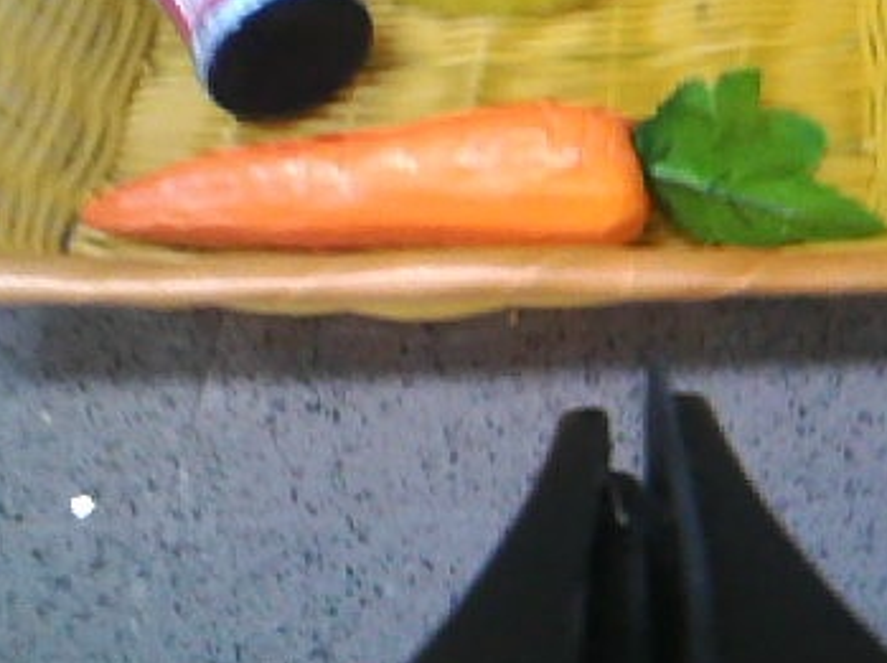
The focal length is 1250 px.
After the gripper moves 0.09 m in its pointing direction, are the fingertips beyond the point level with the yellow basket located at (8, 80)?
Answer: No.
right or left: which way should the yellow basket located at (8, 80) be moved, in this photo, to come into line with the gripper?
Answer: right
